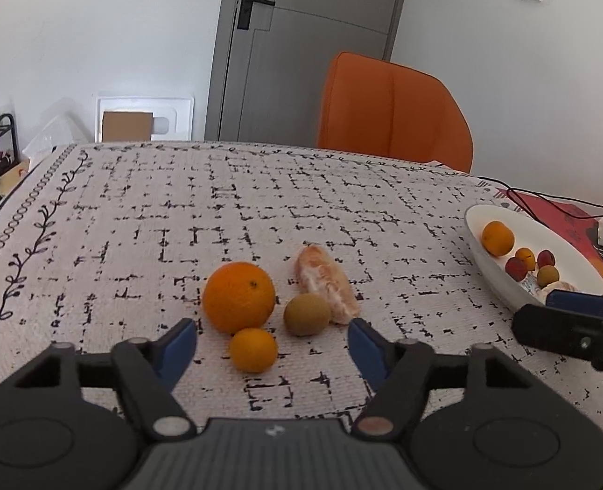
The photo places the brown kiwi seen at 306,314 at a depth of 7.8 in.
From the point at 493,161 to the brown kiwi seen at 306,314 it is 45.7 in.
Of the peeled pomelo segment seen at 327,283 and the orange chair seen at 390,111, the one sitting further away is the orange chair.
The estimated depth of the point at 493,161 from the camera is 42.4 in.
Measured from the camera, the point at 165,64 sits behind the point at 359,164 by 33.4 in.
From where the picture was taken, the point at 476,71 is about 43.0 in away.
